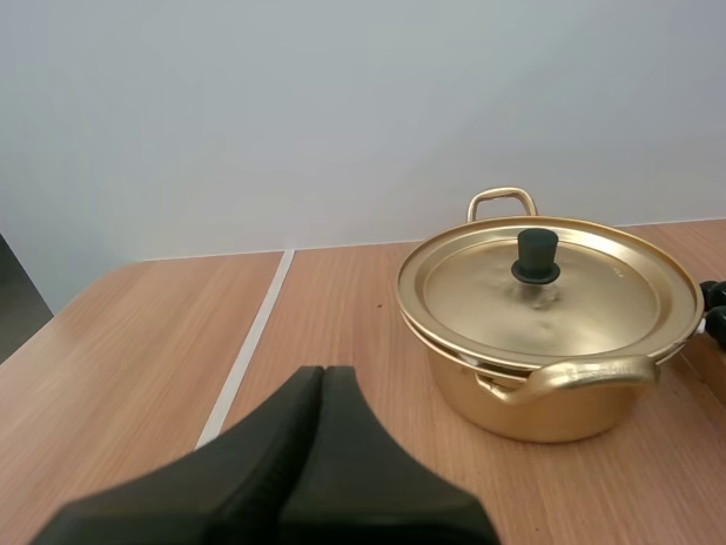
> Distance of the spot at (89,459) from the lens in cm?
29.0cm
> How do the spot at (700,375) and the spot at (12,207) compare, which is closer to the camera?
the spot at (700,375)
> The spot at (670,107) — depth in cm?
40.4cm
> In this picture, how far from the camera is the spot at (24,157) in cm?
48.6cm
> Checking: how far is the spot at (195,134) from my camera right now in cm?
45.7cm
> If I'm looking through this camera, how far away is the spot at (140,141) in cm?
46.6cm
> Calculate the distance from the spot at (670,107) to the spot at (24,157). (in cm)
64.3cm
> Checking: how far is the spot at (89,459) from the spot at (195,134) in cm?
30.6cm
